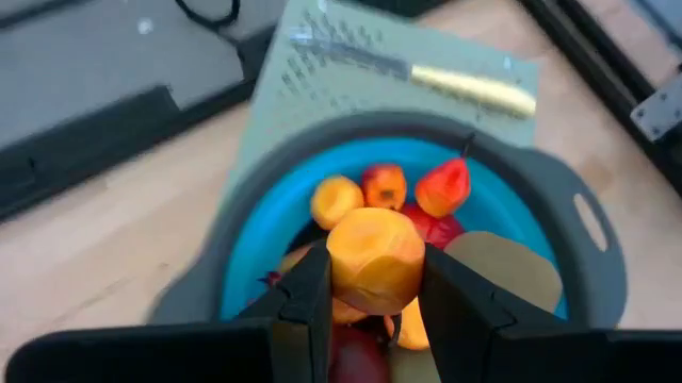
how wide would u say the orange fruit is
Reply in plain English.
2.5cm, roughly.
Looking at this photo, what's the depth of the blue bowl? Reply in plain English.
Depth: 17.7cm.
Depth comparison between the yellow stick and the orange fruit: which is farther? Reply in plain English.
That would be the yellow stick.
